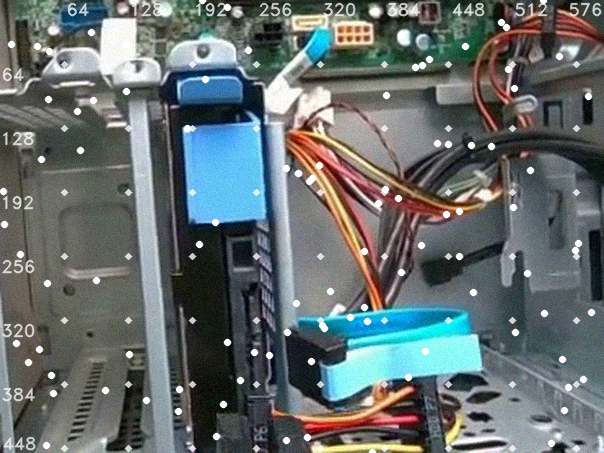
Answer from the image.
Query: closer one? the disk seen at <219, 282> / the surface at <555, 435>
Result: The disk seen at <219, 282>.
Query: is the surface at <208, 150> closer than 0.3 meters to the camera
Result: Yes.
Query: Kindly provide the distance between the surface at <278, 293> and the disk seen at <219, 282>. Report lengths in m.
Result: 0.019 meters.
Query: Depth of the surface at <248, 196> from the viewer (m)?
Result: 0.171 meters.
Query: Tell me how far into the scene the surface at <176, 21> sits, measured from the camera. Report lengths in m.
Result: 0.296 meters.
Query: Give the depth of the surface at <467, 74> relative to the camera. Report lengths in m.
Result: 0.340 meters.
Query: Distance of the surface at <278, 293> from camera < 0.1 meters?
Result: No.
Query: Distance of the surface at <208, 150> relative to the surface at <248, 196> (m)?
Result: 0.016 meters.
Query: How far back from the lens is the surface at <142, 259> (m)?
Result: 0.170 meters.
